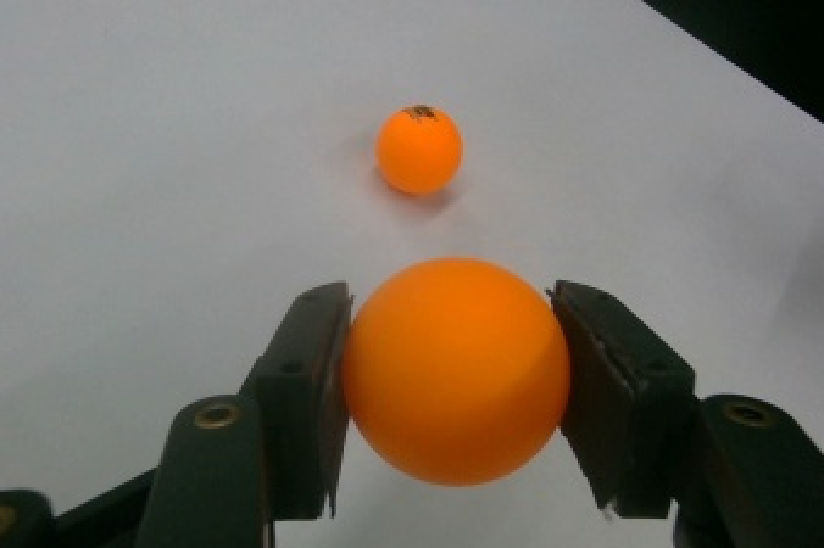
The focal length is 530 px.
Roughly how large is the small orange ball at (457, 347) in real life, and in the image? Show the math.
True size ≈ 3.4 cm
Edge pixels: (457, 259), (457, 485)
Size in the image = 485 - 259 = 226 px
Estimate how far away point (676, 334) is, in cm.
25.7
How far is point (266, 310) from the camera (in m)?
0.206
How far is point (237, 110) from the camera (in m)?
0.259
